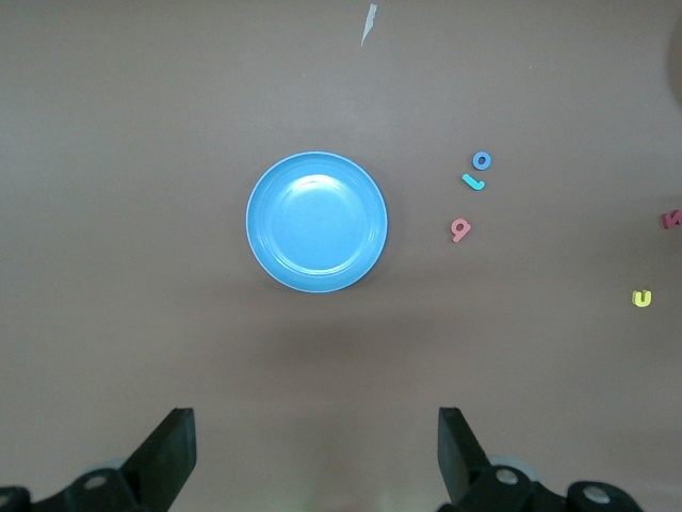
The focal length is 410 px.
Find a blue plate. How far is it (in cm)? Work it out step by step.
Pixel: (315, 210)
Edges: (246, 221), (387, 221)
Size in the image = 387 - 246 = 141 px
Real size: about 19.7 cm
Distance from the camera = focal length * real size / size in the image = 410 * 19.7 / 141 = 57.3 cm
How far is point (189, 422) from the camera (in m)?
0.15
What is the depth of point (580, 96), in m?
0.57
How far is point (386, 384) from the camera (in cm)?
64.6
